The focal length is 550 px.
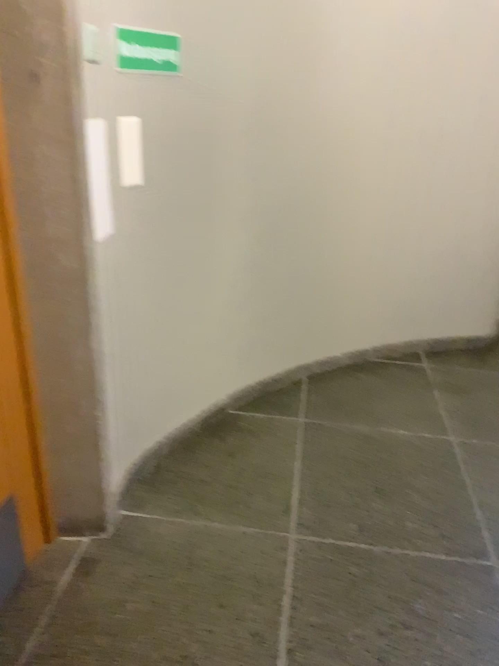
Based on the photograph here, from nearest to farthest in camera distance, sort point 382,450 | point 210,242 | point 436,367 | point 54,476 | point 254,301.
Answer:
point 54,476 < point 210,242 < point 382,450 < point 254,301 < point 436,367

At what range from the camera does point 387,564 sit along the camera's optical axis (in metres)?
1.79

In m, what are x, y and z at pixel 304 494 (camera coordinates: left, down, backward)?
(-0.21, 0.64, -2.08)

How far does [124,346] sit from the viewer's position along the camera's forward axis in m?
1.94

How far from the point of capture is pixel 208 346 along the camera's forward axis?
241cm

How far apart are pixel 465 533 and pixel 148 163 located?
1.68m

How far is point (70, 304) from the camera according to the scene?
59.9 inches

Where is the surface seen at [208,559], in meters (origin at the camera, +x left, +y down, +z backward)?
(0.13, 0.75, -1.77)

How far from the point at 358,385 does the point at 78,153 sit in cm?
194

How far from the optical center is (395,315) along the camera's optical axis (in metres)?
3.18

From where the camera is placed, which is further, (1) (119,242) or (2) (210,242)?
(2) (210,242)

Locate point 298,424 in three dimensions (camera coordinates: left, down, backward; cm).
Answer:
(-23, 45, -252)

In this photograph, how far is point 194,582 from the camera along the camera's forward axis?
1687 millimetres

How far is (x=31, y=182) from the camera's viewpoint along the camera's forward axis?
1.38 meters

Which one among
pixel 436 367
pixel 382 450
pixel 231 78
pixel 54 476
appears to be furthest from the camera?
pixel 436 367

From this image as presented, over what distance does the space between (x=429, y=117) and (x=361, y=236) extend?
26.4 inches

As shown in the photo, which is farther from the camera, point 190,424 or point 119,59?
point 190,424

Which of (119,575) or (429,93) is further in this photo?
(429,93)

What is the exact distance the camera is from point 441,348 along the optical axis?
3330 mm

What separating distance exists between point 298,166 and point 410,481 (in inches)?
56.0

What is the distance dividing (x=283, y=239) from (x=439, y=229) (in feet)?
3.40

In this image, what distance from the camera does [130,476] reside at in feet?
6.93

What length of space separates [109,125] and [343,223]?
1443 millimetres
